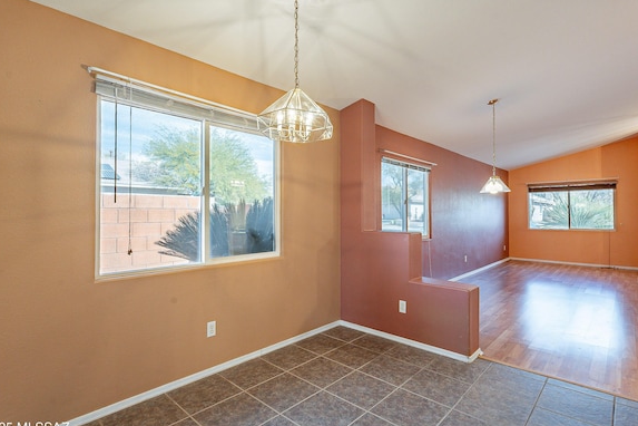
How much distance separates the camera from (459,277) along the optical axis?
6.00 m

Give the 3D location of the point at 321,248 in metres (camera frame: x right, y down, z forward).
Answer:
(0.03, 0.39, 3.49)

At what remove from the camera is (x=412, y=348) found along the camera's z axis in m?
3.02

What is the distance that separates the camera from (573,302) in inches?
179

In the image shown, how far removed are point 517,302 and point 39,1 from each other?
581 cm

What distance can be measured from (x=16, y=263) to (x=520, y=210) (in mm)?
9701

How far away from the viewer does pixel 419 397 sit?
221 cm

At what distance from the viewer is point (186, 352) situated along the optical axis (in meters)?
2.43

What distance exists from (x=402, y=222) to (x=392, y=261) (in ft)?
5.49

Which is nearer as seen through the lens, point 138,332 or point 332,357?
point 138,332

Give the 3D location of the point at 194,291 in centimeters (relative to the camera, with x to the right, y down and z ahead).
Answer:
(-96, 61, 248)

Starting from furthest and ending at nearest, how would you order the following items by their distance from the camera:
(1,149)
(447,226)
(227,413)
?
(447,226), (227,413), (1,149)

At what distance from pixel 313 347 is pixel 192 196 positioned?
1.81 metres

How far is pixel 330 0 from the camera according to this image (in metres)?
2.02

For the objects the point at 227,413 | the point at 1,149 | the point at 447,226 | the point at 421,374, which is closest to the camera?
the point at 1,149

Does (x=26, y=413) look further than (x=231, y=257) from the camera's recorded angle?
No

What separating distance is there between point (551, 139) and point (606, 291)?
9.28 feet

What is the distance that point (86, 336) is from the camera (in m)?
1.99

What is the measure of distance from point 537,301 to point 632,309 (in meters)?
1.10

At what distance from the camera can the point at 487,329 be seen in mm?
3507

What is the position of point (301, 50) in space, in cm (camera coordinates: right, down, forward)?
(-14, -130, 254)

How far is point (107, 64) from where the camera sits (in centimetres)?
208

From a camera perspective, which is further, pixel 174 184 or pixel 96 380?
pixel 174 184
